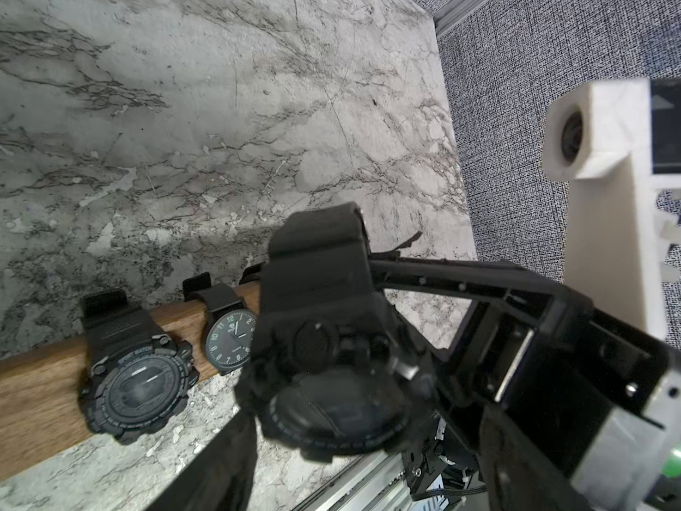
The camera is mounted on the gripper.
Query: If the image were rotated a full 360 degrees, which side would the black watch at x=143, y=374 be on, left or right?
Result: left
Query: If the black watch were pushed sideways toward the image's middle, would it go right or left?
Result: right
